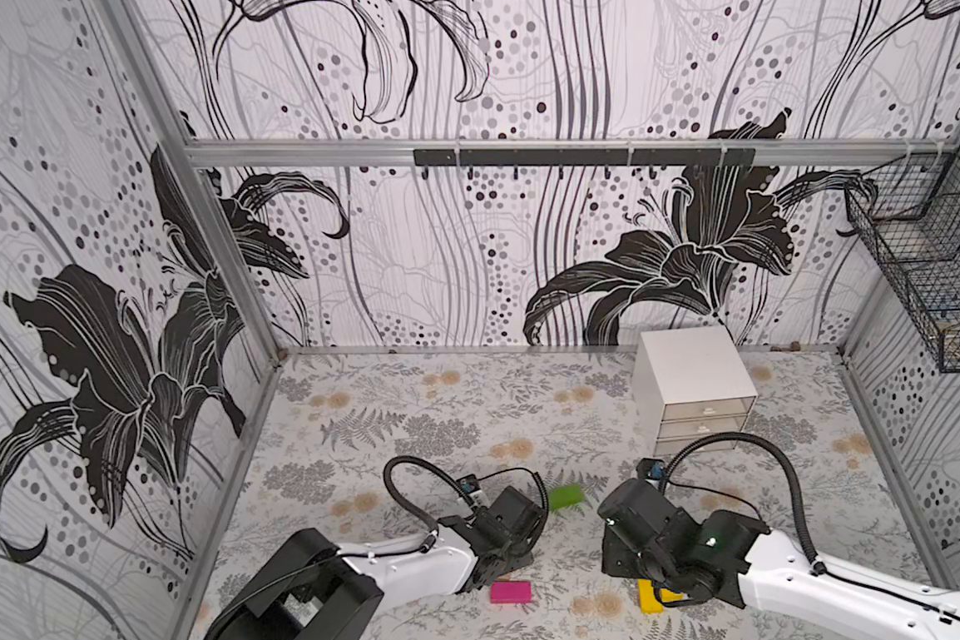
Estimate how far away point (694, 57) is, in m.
0.85
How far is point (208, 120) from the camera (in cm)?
90.8
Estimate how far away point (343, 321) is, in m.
1.22
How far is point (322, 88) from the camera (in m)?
0.88
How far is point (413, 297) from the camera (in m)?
1.18
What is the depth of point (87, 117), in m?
0.75
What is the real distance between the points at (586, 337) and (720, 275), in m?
0.29
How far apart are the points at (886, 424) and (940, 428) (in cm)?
14.9
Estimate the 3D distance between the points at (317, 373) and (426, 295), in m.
0.27
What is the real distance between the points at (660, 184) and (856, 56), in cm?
31.4
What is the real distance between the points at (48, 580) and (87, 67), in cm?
62.7
